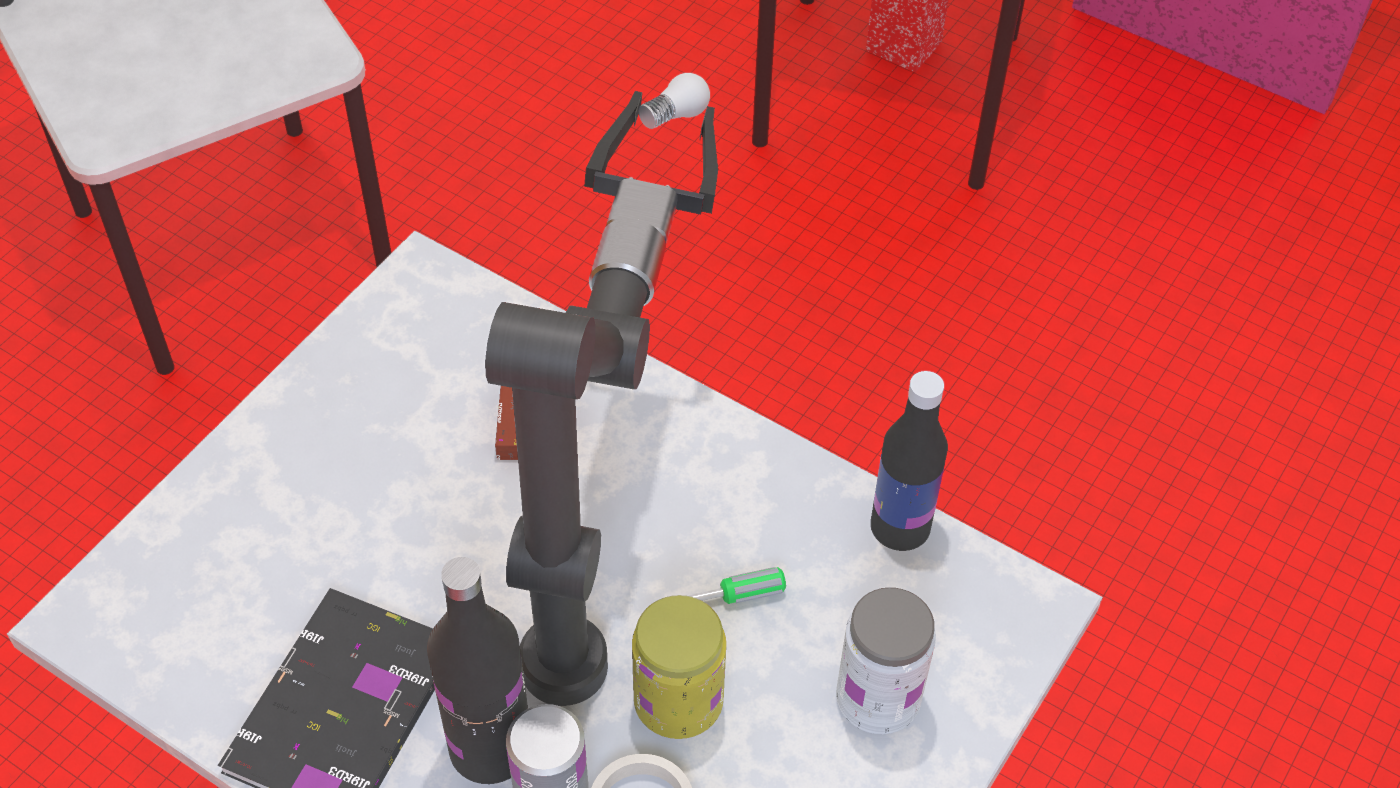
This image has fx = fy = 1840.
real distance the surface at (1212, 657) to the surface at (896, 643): 3.9 feet
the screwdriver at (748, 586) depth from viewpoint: 5.7 feet
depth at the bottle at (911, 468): 5.5 feet
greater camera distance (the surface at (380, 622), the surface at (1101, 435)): The surface at (1101, 435)
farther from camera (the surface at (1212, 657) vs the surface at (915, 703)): The surface at (1212, 657)
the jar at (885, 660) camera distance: 5.2 feet
